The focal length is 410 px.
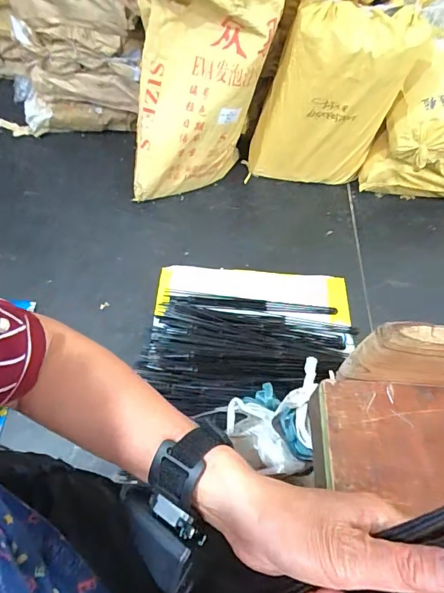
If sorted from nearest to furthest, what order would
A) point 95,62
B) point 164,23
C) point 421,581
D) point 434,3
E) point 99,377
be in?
point 421,581, point 99,377, point 434,3, point 164,23, point 95,62

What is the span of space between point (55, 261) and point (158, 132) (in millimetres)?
627

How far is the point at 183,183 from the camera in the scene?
151.9 cm

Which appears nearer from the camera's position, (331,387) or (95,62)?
(331,387)

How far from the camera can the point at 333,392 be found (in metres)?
0.344

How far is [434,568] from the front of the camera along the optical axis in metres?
0.208

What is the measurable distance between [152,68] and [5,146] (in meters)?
0.800

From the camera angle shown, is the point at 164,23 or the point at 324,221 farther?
the point at 324,221

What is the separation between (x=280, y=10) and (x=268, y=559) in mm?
1219

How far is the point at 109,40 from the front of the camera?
1.431m

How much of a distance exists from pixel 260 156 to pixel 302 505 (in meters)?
1.449

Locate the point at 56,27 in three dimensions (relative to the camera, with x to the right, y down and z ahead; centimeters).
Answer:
(-57.2, -93.3, 139.6)

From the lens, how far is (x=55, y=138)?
1665 mm

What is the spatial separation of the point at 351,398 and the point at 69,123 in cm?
170.1

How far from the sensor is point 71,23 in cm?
138.7

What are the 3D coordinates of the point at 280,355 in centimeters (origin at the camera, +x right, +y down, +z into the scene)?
(14.7, 14.7, 103.5)

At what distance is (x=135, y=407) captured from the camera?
0.302 m

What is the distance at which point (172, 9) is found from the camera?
1.189 metres

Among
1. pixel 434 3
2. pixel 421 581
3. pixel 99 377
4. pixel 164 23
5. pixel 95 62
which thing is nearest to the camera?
pixel 421 581

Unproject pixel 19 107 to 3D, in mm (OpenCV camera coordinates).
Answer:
(-876, -815, 1754)

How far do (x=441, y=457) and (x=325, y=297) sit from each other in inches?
39.40

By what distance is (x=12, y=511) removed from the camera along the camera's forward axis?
0.371 metres

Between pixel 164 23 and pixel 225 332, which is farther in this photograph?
pixel 164 23
